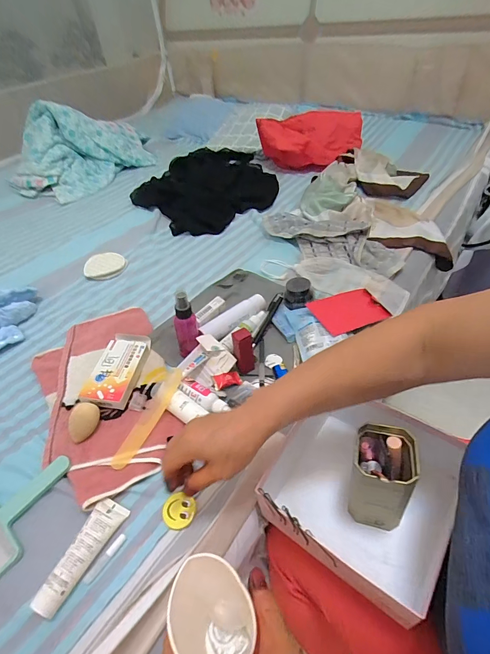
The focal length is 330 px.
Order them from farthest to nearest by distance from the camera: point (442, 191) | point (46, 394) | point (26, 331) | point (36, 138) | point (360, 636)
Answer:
point (36, 138)
point (442, 191)
point (26, 331)
point (46, 394)
point (360, 636)

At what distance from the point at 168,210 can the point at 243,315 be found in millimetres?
553

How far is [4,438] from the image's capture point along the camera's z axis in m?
0.52

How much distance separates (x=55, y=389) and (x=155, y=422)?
0.666 ft

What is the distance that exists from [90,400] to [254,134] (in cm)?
120.4

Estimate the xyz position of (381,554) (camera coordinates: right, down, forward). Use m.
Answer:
(0.169, 0.281, 0.410)

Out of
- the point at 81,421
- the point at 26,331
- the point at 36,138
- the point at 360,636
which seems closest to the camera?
the point at 360,636

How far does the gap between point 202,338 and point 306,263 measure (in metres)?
0.32

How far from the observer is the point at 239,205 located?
0.99 meters

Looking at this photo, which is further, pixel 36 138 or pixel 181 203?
pixel 36 138

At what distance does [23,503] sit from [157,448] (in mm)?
186

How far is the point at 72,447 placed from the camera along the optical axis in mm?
483

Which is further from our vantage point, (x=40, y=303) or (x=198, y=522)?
(x=40, y=303)

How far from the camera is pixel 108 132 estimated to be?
1.31 metres

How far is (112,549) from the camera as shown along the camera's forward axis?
1.337 ft

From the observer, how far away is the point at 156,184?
1.07 m

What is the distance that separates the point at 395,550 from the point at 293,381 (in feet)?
0.87

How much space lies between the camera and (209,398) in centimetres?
52.4

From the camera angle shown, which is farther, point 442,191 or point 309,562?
point 442,191

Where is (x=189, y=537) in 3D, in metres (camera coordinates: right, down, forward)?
(-0.070, 0.268, 0.422)

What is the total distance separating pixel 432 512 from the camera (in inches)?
16.58

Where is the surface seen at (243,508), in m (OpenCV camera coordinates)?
(-0.002, 0.240, 0.440)

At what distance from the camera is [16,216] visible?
3.597 ft
